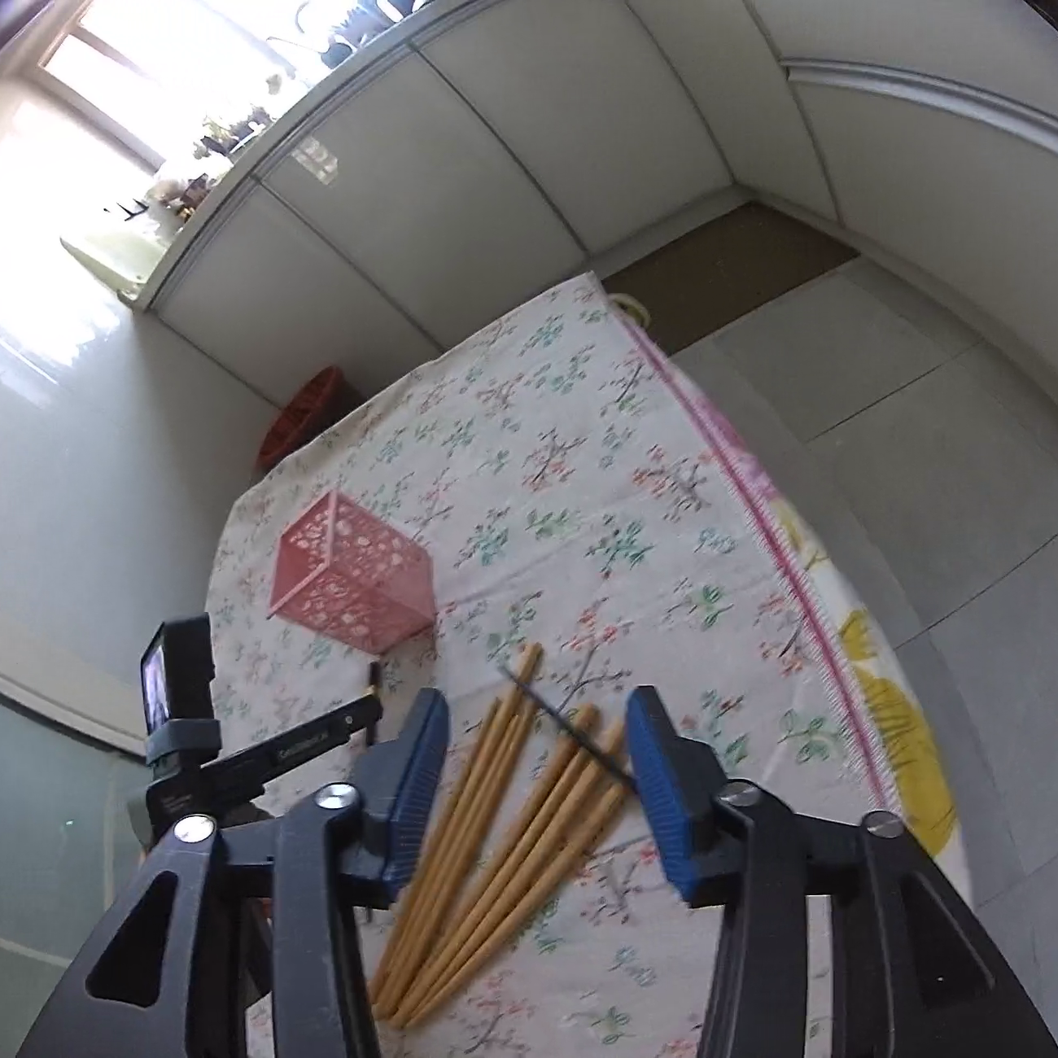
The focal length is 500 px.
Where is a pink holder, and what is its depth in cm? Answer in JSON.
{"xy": [353, 578], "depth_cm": 29.4}
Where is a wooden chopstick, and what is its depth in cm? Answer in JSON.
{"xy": [456, 857], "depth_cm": 24.7}
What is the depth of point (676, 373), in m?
0.335
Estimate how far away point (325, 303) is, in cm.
89.3
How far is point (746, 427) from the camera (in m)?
0.642
